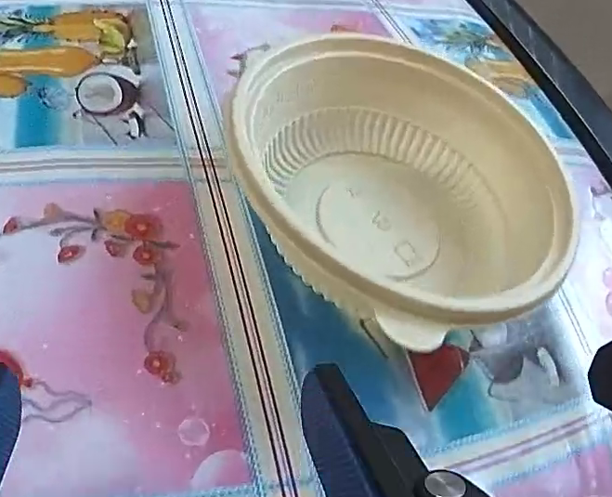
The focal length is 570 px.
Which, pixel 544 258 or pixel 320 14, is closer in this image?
pixel 544 258

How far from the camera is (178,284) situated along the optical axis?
19.9 centimetres

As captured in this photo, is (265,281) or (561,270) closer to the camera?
(561,270)

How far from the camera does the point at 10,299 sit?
0.174 m

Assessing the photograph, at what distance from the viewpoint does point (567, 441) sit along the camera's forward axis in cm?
20.7

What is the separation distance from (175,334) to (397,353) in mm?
82

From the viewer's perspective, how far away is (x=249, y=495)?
0.163 metres

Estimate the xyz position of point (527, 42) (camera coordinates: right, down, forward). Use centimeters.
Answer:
(17.9, -15.2, 40.2)

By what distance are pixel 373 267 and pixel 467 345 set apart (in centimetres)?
5.0

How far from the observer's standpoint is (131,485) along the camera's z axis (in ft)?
0.502

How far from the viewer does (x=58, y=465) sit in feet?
0.488

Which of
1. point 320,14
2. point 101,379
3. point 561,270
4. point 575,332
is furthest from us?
point 320,14

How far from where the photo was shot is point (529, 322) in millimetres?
236

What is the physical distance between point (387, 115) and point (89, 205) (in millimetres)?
143

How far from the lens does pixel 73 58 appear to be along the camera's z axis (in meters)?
0.259

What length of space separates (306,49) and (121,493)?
0.186 m

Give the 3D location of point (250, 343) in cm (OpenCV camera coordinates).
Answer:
(-1.8, 3.2, 19.4)

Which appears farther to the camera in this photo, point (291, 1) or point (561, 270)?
point (291, 1)

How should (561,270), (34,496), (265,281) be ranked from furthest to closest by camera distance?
1. (265,281)
2. (561,270)
3. (34,496)

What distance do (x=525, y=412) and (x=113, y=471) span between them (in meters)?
0.155

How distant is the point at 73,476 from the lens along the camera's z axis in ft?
0.487

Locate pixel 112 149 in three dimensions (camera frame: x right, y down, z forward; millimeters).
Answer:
(-80, -42, 228)

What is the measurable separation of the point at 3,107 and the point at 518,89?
307mm
